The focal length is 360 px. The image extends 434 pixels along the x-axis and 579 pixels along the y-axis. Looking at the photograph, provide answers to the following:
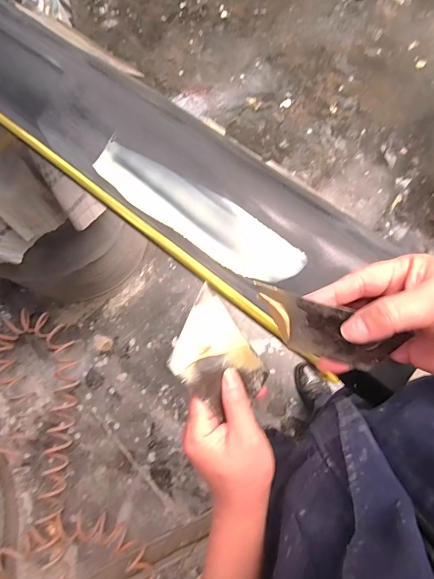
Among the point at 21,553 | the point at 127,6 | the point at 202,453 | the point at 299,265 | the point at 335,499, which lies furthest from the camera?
the point at 127,6

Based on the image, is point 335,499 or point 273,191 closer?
point 335,499

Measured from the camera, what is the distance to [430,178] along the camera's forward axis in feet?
4.482

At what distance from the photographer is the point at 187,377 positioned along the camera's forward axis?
288mm

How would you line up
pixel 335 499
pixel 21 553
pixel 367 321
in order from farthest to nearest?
1. pixel 21 553
2. pixel 335 499
3. pixel 367 321

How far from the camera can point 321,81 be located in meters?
1.476

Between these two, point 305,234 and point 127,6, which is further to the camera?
point 127,6

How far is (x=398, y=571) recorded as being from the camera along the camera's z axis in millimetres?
163

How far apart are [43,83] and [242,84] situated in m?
1.245

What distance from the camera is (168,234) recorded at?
393 millimetres

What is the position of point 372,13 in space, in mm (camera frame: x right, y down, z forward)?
(661, -1169, 1508)

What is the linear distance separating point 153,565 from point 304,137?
5.301 ft

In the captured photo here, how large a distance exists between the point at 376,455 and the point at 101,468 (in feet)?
3.943

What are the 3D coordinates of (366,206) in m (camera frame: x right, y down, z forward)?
(0.577, -0.321, 1.379)

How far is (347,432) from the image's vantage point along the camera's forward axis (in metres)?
0.279

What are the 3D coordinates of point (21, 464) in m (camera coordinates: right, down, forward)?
(-0.665, 0.594, 1.208)

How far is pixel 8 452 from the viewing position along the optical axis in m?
1.191

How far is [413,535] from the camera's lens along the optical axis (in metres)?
0.183

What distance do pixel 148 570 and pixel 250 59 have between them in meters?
1.931

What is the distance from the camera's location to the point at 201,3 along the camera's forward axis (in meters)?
1.532

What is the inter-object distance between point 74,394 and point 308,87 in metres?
1.499

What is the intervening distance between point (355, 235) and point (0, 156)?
1.826 ft

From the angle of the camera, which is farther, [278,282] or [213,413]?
[278,282]
